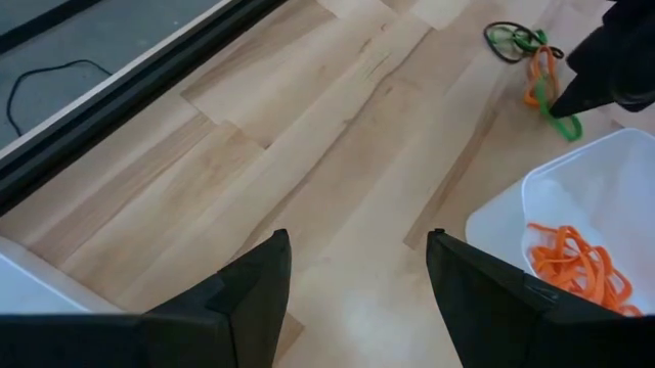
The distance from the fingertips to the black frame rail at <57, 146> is 9.5 in.
